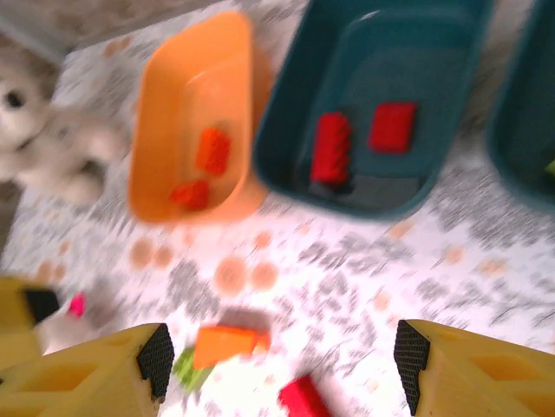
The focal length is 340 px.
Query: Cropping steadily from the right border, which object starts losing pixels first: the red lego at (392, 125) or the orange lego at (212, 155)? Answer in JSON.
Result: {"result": "the red lego"}
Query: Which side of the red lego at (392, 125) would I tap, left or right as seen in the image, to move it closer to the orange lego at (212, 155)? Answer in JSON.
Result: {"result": "right"}
